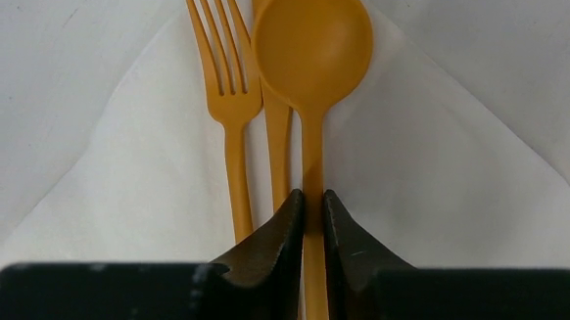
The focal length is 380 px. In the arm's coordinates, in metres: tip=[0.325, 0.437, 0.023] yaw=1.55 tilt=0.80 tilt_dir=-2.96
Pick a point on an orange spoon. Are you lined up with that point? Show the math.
Orange spoon: at (311, 36)
Where the gripper would land if it went straight down: (314, 195)
Error right in the image ≈ 0.002 m
Error up in the image ≈ 0.058 m
Image right, in the arm's axes = (cos(yaw), sin(yaw)) = (cos(1.55), sin(1.55)) = (0.021, 1.000)
Image up, in the arm's axes = (-sin(yaw), cos(yaw)) = (-1.000, 0.021)
Move = error right × image right + error up × image up = 0.002 × (0.021, 1.000) + 0.058 × (-1.000, 0.021) = (-0.058, 0.003) m
Goal = tip + move = (0.325, 0.437) + (-0.058, 0.003) = (0.267, 0.440) m
Distance to move = √((-0.058)² + 0.003²) = 0.058 m
Lined up (within 0.02 m)? 0.058 ≥ 0.02, so no
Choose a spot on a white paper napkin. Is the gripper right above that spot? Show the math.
White paper napkin: at (427, 169)
Where the gripper would land if it went straight down: (314, 195)
Error right in the image ≈ 0.043 m
Error up in the image ≈ 0.011 m
Image right, in the arm's axes = (cos(yaw), sin(yaw)) = (cos(1.55), sin(1.55)) = (0.021, 1.000)
Image up, in the arm's axes = (-sin(yaw), cos(yaw)) = (-1.000, 0.021)
Move = error right × image right + error up × image up = 0.043 × (0.021, 1.000) + 0.011 × (-1.000, 0.021) = (-0.010, 0.043) m
Goal = tip + move = (0.325, 0.437) + (-0.010, 0.043) = (0.315, 0.480) m
Distance to move = √((-0.010)² + 0.043²) = 0.044 m
Lined up (within 0.02 m)? 0.044 ≥ 0.02, so no
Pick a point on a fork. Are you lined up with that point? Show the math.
Fork: at (233, 88)
Where the gripper would land if it went straight down: (314, 195)
Error right in the image ≈ -0.033 m
Error up in the image ≈ 0.041 m
Image right, in the arm's axes = (cos(yaw), sin(yaw)) = (cos(1.55), sin(1.55)) = (0.021, 1.000)
Image up, in the arm's axes = (-sin(yaw), cos(yaw)) = (-1.000, 0.021)
Move = error right × image right + error up × image up = -0.033 × (0.021, 1.000) + 0.041 × (-1.000, 0.021) = (-0.042, -0.032) m
Goal = tip + move = (0.325, 0.437) + (-0.042, -0.032) = (0.283, 0.405) m
Distance to move = √((-0.042)² + (-0.032)²) = 0.053 m
Lined up (within 0.02 m)? 0.053 ≥ 0.02, so no
